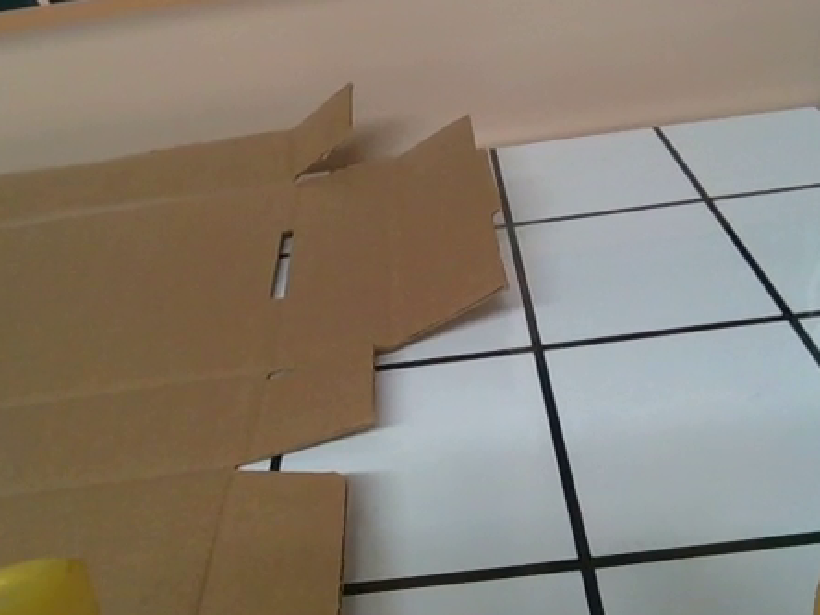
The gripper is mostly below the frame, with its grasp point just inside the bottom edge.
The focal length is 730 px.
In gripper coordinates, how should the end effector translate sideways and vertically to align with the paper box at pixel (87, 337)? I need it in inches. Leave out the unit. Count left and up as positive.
[6.5, -3.3]

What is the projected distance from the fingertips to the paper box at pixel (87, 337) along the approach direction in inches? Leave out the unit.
9.1

